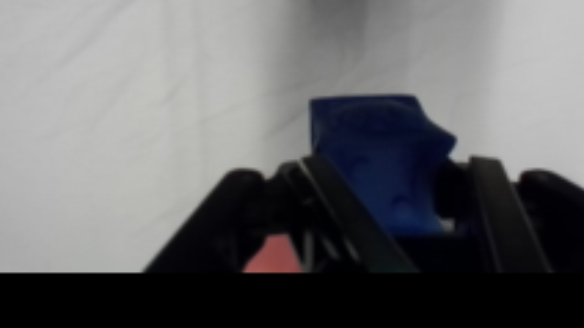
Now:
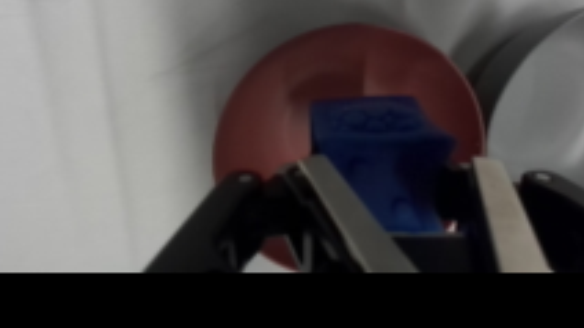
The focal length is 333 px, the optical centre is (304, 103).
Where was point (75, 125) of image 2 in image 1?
[117, 237]
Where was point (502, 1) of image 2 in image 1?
hidden
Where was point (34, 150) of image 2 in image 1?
[95, 248]
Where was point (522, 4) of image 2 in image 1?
hidden
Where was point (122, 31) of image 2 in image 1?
[145, 193]
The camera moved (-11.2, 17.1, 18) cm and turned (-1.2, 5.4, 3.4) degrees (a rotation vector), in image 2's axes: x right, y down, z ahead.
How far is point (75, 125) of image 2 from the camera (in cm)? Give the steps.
In image 1: (117, 237)
Lens distortion: small
Corrected for the turn = (117, 237) rotated by (1.2, -5.4, -3.4) degrees = (84, 249)
Shift in y = 249 − 125 = 124 px
Pixels from centre = 249 − 103 = 146 px
Depth = (focal length × move down − pixels from centre × move ahead) / shift = (333 × 17.1 − 146 × 18) / 124 = (5694.3 − 2628) / 124 = 3066.3 / 124 = 24.7 cm
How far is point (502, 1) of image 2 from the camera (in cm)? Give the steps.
In image 1: hidden, so can't triangulate
Depth ≈ 25.4 cm
